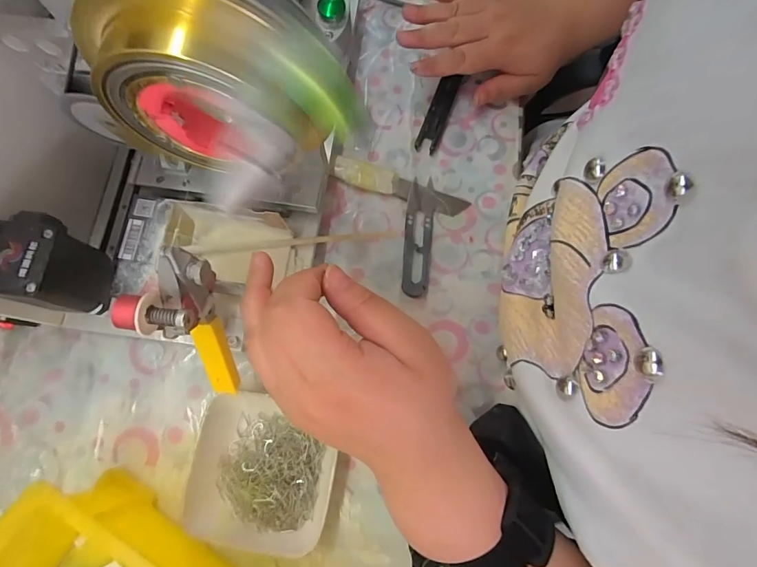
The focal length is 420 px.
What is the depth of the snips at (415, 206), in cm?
33.9
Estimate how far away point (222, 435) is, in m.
0.277
